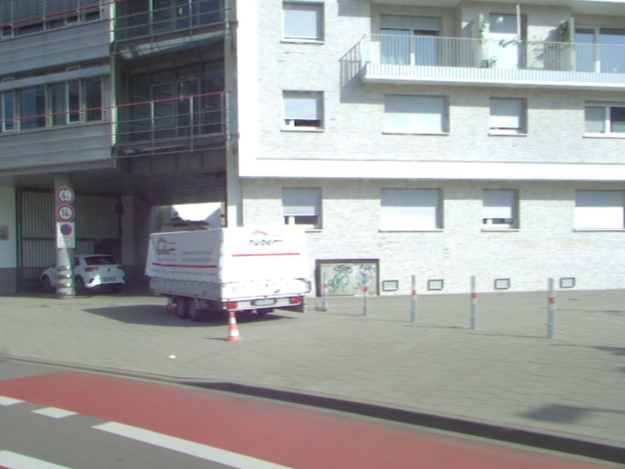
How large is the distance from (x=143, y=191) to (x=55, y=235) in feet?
14.0

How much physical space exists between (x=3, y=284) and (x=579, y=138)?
22.8 metres

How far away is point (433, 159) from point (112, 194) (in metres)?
15.5

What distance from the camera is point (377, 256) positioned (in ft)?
65.9

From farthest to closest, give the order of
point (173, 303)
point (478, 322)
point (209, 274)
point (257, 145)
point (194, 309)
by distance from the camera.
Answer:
point (257, 145) > point (173, 303) > point (194, 309) > point (209, 274) > point (478, 322)

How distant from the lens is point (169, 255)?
14.5m

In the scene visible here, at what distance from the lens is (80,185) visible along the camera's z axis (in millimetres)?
24689

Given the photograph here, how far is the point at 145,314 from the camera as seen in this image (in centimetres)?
1497

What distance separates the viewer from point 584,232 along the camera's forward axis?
2134 cm

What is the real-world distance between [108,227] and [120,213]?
2.77 ft

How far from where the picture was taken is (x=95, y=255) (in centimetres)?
2225

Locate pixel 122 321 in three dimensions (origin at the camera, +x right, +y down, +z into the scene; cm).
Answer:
(-447, 196, 1350)

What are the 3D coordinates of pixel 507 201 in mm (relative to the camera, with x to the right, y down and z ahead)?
(6904, -1100, 21137)

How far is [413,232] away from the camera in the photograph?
2030 cm

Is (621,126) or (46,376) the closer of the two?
(46,376)

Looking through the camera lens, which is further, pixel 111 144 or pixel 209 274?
pixel 111 144

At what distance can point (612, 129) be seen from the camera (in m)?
21.5

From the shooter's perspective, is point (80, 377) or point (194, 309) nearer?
point (80, 377)

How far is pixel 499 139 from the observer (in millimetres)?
20382

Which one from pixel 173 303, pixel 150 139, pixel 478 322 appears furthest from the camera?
pixel 150 139

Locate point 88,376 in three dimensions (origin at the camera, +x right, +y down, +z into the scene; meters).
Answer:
(-3.10, 1.89, 7.89)

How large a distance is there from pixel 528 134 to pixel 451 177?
3.18m

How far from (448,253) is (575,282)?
4878 mm
